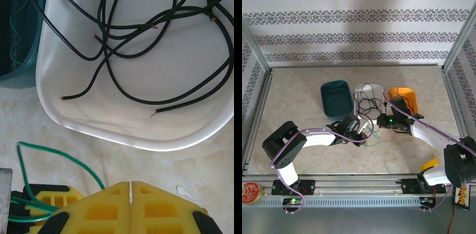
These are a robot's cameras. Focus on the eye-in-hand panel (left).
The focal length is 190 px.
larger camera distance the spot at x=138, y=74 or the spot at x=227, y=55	spot at x=138, y=74
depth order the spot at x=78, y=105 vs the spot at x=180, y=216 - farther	spot at x=78, y=105
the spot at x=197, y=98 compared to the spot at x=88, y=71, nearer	spot at x=197, y=98
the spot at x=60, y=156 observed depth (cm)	24.5
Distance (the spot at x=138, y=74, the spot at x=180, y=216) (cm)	15.0
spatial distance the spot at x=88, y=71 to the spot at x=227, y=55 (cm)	13.5
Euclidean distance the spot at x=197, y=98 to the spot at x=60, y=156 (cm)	17.7
